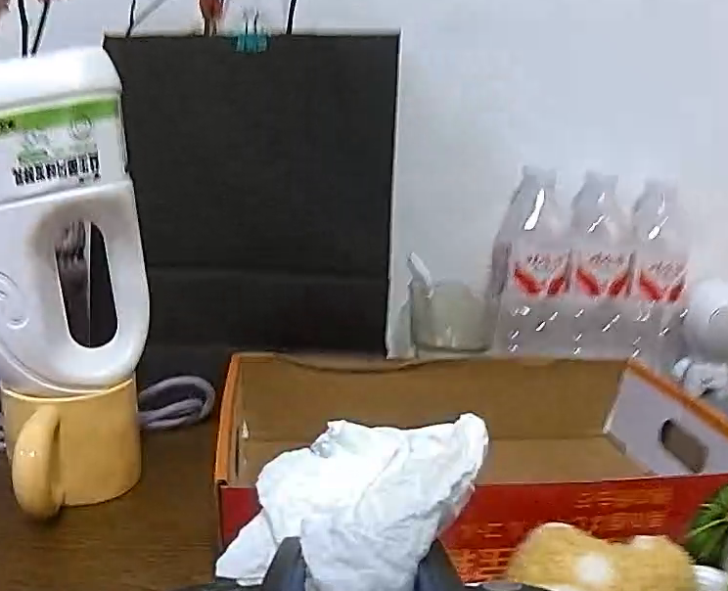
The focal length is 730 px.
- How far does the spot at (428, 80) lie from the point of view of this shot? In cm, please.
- 67.0 centimeters
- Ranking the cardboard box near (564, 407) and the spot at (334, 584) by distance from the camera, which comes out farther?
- the cardboard box near (564, 407)
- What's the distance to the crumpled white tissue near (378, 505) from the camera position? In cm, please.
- 13.9 centimeters
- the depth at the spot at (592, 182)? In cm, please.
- 67.0 centimeters
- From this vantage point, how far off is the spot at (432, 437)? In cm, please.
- 15.5 centimeters
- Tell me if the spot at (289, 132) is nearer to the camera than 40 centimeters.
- no
